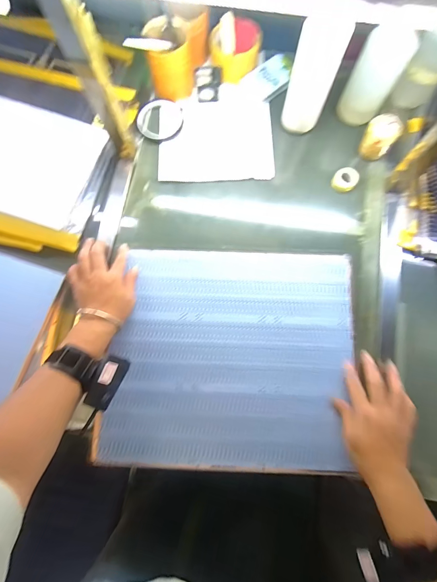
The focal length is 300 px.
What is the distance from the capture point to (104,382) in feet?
1.245

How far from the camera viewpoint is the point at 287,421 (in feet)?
1.519

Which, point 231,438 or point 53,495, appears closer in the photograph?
point 231,438

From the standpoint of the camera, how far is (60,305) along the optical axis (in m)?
0.503

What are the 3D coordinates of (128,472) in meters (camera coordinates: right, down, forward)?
(-0.272, 0.546, 0.899)

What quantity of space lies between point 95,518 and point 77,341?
71.1cm

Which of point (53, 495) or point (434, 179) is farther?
point (53, 495)

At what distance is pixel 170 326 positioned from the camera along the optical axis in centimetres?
49.5

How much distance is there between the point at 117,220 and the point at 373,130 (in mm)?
482

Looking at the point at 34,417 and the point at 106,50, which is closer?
the point at 34,417

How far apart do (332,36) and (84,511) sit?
1.160 m

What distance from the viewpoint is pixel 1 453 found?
0.306 metres

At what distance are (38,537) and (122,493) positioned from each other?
214mm

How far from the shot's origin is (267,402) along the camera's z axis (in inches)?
18.51

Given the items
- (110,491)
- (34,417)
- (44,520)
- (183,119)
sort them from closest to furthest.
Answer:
(34,417)
(183,119)
(44,520)
(110,491)

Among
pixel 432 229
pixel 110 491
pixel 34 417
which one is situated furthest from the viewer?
pixel 110 491

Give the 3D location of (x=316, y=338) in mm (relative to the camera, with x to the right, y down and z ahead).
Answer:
(158, 76, 481)

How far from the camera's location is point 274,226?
535mm

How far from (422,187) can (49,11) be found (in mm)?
599

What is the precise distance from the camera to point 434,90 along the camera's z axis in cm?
54.9

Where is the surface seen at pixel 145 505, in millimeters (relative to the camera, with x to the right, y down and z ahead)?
(-209, 610, 849)

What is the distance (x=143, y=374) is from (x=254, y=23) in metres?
0.665

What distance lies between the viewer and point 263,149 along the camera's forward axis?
22.62 inches
